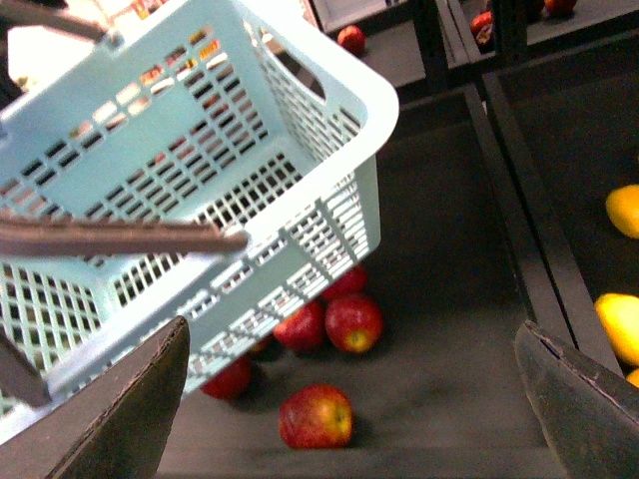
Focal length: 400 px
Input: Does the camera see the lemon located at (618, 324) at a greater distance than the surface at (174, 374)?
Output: yes
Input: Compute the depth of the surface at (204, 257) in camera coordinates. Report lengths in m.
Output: about 0.214 meters
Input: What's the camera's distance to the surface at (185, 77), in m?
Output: about 0.408 meters
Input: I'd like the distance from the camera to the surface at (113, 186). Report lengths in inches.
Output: about 17.3 inches
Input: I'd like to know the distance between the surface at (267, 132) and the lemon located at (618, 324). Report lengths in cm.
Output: about 44.8 centimeters
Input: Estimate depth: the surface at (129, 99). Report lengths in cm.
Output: about 39.4 centimeters
